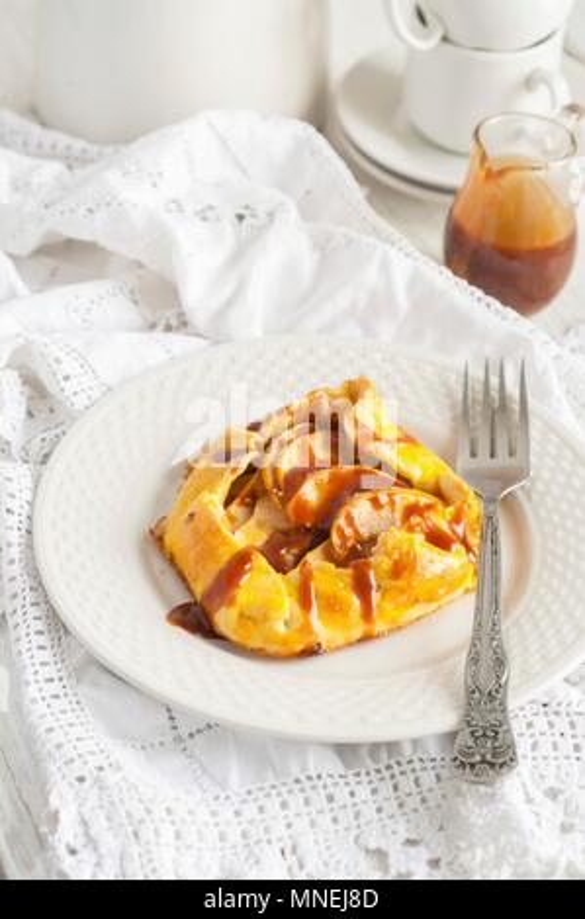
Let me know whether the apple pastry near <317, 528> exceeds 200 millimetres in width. no
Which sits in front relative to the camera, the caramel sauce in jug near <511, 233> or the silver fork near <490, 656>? silver fork
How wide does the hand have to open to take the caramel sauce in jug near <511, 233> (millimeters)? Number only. 60
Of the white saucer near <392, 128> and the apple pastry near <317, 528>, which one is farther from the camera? white saucer
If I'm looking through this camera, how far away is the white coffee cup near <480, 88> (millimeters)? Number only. 1139
